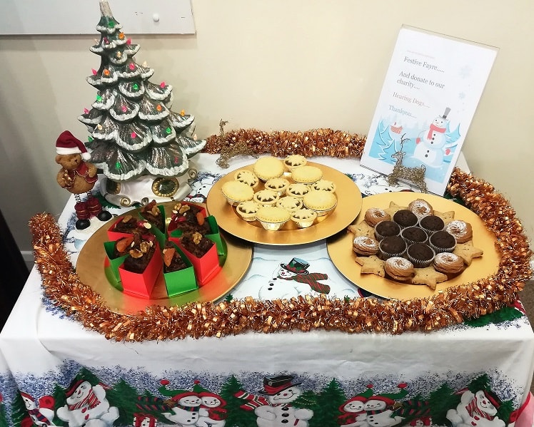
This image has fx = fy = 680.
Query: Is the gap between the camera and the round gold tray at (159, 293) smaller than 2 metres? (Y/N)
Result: Y
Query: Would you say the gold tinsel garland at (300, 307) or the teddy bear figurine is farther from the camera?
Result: The teddy bear figurine
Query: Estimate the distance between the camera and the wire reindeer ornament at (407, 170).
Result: 1.53 metres
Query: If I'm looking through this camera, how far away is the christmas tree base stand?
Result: 1.50 metres
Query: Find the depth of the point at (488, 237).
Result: 1.38 metres
